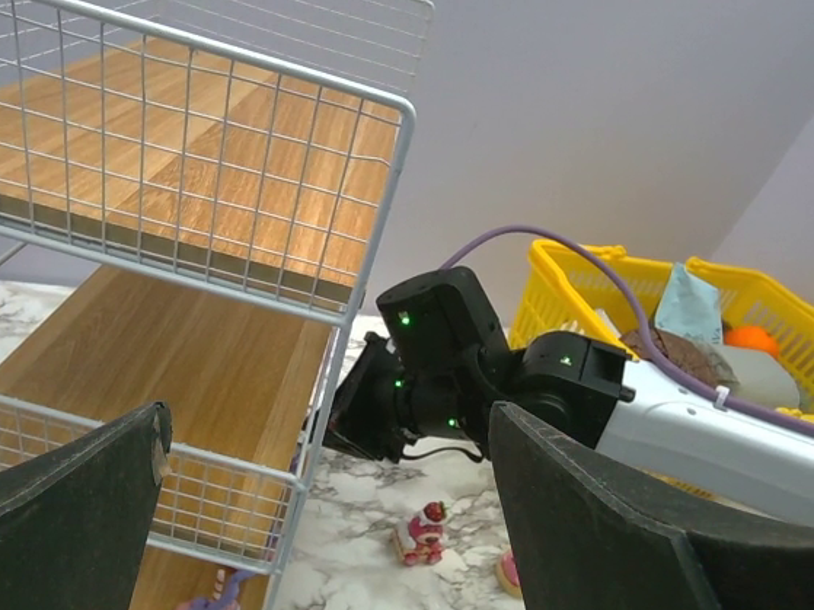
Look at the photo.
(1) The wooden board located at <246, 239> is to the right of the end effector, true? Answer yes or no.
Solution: no
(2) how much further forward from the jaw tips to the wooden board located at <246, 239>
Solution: Approximately 8.4 centimetres.
